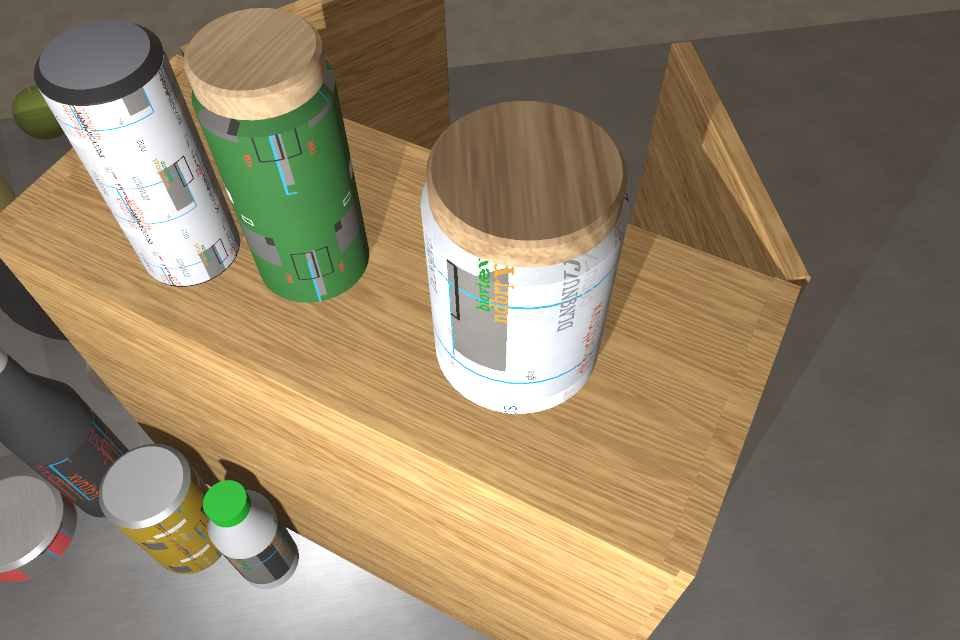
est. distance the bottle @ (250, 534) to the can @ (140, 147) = 32.4 cm
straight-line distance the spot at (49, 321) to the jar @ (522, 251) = 67.7 cm
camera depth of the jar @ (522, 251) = 28.2 cm
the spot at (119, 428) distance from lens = 74.1 cm
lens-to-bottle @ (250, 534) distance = 57.4 cm
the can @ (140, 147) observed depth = 34.6 cm
